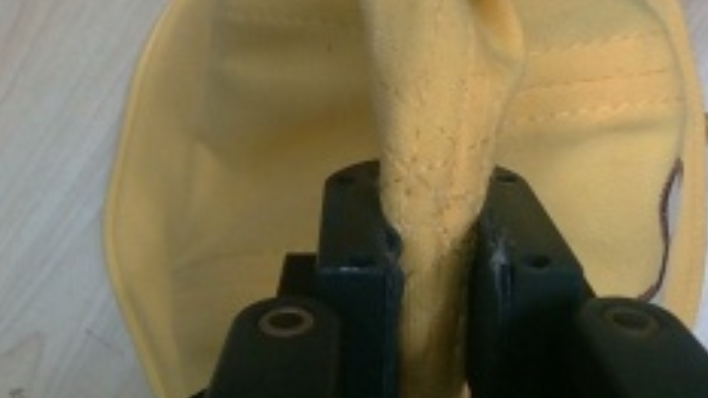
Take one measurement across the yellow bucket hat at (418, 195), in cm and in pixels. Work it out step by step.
Real size ≈ 18.4 cm
Opposite edges: (110, 195), (703, 195)
Apparent size = 703 - 110 = 593 px
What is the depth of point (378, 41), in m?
0.091
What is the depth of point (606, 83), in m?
0.134
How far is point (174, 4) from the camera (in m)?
0.218
